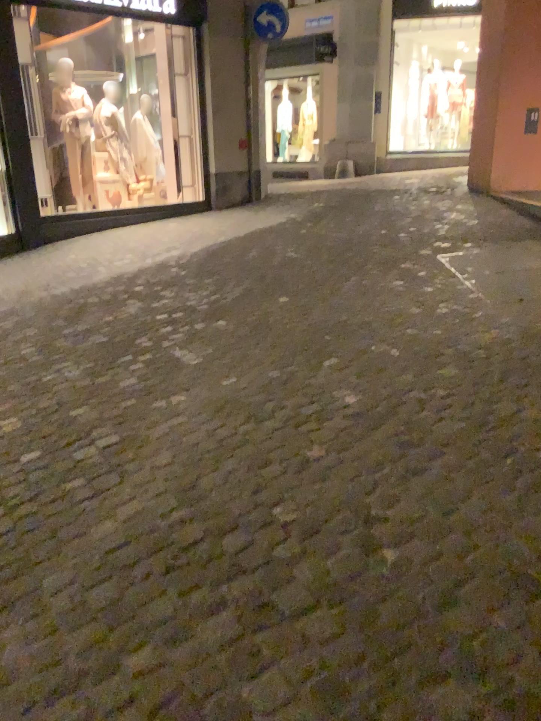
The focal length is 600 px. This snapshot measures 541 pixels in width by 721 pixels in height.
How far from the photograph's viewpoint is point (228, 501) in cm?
213

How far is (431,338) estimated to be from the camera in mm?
3396

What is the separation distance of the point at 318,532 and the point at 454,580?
0.44 meters

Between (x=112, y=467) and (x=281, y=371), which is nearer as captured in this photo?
(x=112, y=467)

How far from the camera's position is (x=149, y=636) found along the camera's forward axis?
5.21 feet

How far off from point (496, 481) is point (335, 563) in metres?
0.67

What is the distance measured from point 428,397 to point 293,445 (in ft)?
2.29

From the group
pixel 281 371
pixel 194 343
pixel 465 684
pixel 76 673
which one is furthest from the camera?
pixel 194 343

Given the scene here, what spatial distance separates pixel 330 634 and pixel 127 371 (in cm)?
223

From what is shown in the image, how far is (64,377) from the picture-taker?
348cm

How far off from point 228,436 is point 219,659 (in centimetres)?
116

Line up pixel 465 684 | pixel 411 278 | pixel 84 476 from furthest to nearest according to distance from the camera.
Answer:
pixel 411 278, pixel 84 476, pixel 465 684

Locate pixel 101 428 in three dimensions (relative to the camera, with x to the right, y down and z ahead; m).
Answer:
(-0.79, 0.36, 2.81)

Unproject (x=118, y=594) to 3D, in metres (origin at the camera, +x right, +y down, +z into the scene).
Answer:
(-0.44, 0.71, 1.75)

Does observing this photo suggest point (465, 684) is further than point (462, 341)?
No

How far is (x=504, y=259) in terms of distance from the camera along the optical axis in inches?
192

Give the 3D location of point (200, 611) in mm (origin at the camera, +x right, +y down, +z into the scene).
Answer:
(-192, 719, 1656)

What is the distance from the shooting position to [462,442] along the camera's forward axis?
91.0 inches

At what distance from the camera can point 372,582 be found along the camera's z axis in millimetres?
1687

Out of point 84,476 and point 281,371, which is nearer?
point 84,476

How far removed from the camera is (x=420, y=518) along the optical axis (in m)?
1.91

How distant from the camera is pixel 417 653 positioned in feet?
4.76

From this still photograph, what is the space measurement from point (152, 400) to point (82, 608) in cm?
141
